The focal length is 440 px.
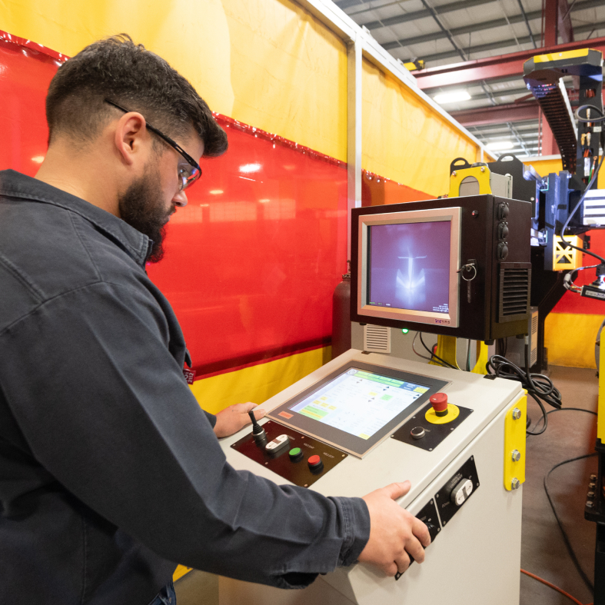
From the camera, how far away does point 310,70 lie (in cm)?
231

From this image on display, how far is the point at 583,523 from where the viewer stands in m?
2.22

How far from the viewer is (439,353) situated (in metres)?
1.45

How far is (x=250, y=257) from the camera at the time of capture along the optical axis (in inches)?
78.7

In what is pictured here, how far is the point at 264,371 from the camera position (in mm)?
2114

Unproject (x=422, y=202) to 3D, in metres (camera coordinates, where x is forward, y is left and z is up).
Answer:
(1.24, -0.34, 0.28)

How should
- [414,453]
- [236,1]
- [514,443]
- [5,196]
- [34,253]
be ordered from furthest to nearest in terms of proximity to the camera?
[236,1] → [514,443] → [414,453] → [5,196] → [34,253]

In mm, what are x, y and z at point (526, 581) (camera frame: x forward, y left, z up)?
(1820, -915, -1136)

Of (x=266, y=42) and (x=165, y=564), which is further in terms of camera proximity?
(x=266, y=42)

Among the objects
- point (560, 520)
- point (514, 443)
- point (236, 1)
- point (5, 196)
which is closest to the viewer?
point (5, 196)

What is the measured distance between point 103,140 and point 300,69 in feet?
6.08

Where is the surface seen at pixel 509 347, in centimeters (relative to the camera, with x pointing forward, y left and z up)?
(377, -177, -38)

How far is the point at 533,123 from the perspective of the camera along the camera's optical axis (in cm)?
900

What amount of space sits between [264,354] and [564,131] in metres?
2.41

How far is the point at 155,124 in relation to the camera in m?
0.74

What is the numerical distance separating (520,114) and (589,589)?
6.63 metres

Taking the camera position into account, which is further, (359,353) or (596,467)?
(596,467)

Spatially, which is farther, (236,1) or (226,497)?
(236,1)

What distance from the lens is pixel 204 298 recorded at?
1.79 metres

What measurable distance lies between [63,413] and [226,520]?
24cm

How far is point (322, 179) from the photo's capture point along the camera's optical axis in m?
2.46

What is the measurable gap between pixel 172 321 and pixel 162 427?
0.60ft

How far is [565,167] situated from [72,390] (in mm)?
3745
